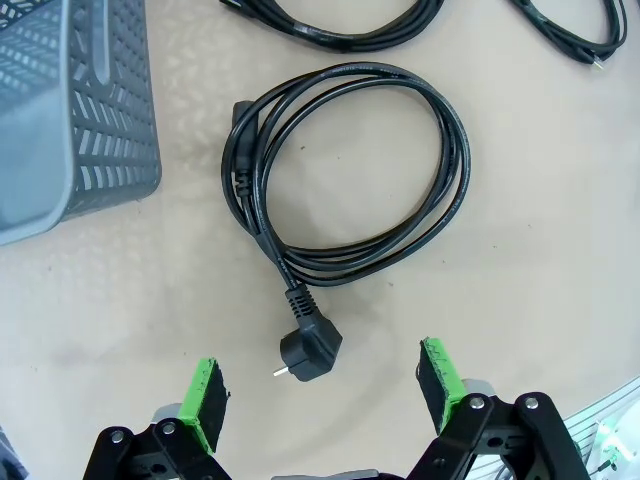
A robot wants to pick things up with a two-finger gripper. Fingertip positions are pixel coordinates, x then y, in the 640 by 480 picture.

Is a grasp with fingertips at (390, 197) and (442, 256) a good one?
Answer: Yes

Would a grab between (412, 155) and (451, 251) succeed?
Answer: No

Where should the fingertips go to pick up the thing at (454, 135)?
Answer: [[228, 248], [301, 218]]

